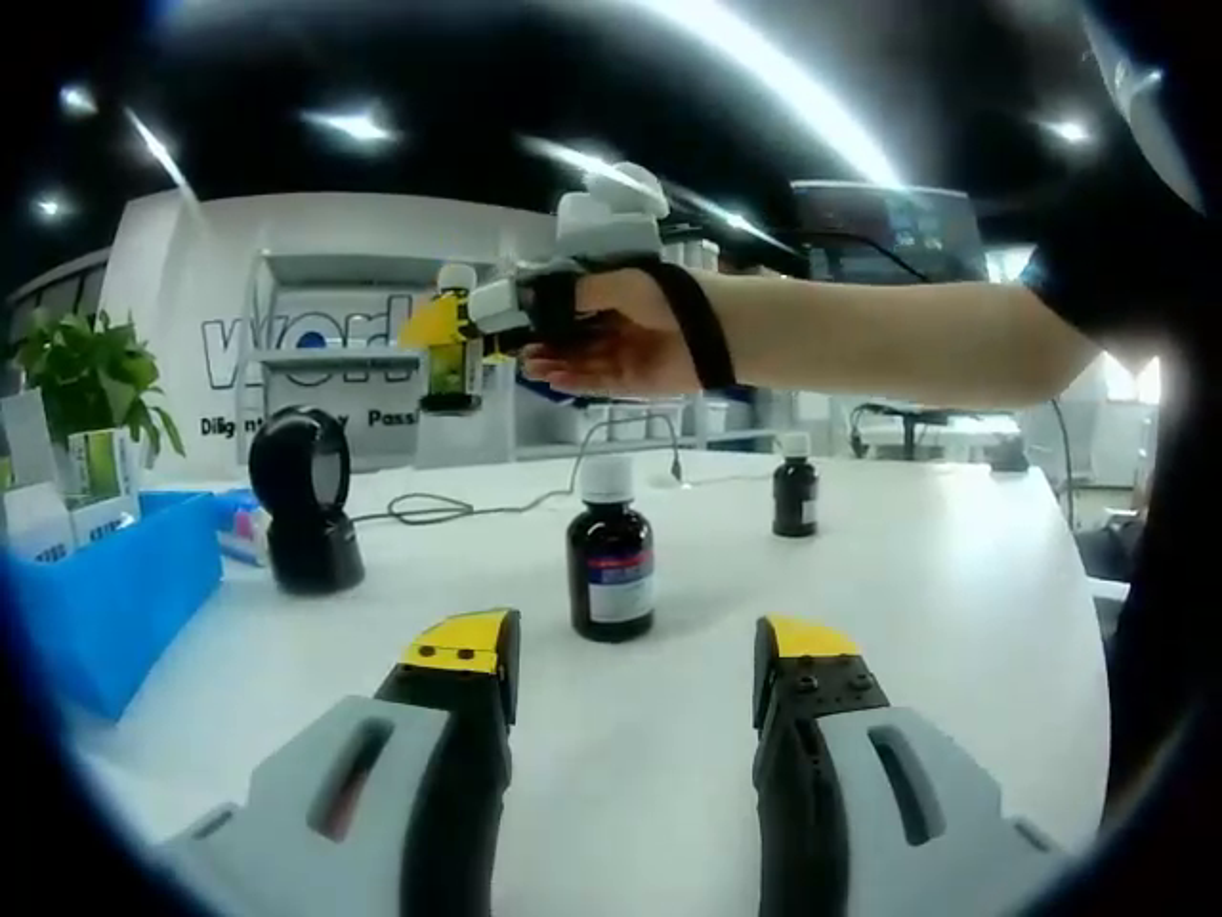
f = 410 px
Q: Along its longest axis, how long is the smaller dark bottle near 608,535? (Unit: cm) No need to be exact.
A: 11 cm.
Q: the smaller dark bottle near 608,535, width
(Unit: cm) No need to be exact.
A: 5 cm.
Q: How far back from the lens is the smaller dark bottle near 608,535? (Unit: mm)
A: 216 mm.
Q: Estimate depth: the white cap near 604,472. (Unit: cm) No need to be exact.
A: 23 cm.
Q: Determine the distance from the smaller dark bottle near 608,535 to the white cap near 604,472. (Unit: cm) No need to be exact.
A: 4 cm.
